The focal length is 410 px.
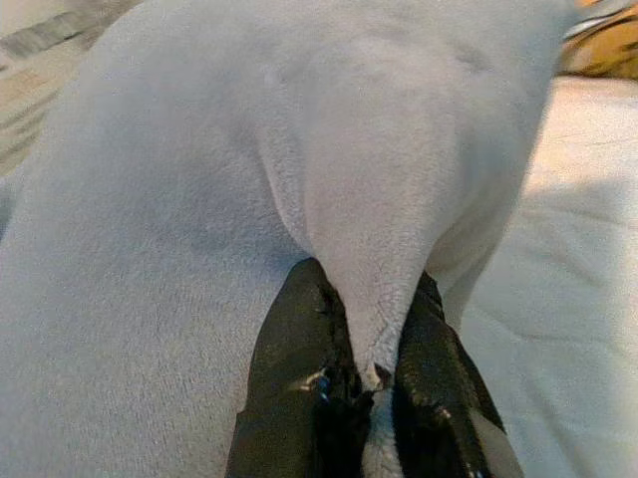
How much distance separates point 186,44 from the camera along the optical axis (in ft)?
0.382

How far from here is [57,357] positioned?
0.094 m

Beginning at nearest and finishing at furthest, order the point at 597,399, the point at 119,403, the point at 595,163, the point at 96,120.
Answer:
1. the point at 119,403
2. the point at 96,120
3. the point at 597,399
4. the point at 595,163

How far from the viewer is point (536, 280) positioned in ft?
0.960

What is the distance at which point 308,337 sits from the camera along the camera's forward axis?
6.3 cm

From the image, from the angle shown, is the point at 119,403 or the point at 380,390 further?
the point at 119,403

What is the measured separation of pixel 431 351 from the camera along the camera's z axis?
61 mm

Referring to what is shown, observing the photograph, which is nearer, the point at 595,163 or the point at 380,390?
the point at 380,390

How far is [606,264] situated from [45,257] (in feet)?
1.059

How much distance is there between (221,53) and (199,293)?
65 mm

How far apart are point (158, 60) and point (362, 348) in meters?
0.104

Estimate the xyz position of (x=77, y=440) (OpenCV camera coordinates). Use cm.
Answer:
(-5.0, 4.2, 8.4)

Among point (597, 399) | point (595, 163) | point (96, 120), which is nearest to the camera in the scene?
point (96, 120)

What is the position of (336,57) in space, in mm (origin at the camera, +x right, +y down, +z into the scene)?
(4, -42, 95)

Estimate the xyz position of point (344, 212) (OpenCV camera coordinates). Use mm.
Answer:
(5, -4, 75)

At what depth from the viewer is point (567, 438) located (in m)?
0.217

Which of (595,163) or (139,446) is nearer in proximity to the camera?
(139,446)

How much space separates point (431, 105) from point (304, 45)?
0.039 m

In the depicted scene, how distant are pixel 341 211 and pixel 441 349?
0.030 m

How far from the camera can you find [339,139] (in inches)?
3.26

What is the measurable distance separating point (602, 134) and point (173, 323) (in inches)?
16.82

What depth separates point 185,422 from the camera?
0.263 feet

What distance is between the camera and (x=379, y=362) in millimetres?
63
